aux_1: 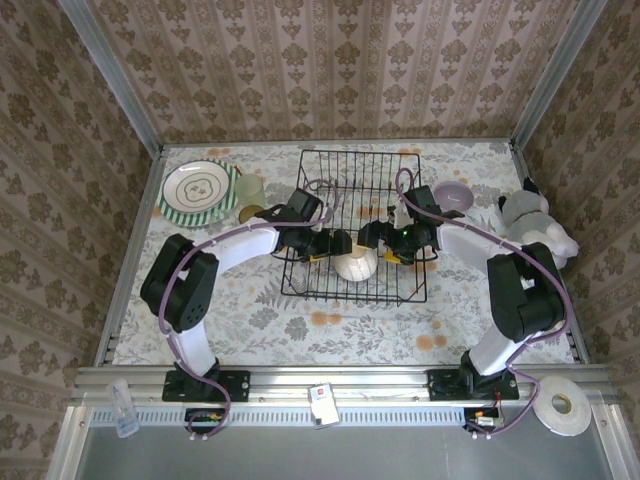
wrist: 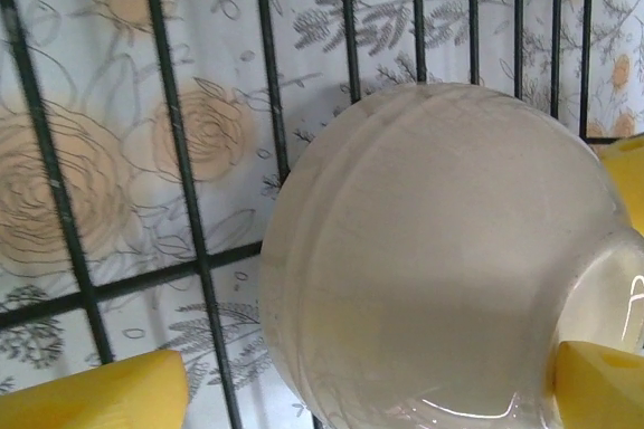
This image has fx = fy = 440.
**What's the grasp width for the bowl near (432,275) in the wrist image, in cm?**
8 centimetres.

